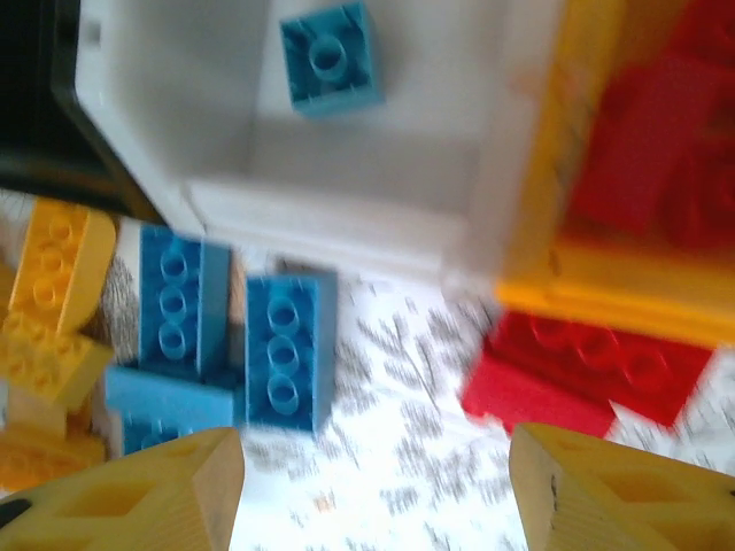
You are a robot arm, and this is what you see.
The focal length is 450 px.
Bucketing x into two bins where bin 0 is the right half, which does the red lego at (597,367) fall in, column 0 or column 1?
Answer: Column 0.
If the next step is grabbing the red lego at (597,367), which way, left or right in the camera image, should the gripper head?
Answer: Right.
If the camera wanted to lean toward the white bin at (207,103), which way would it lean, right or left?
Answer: Left.
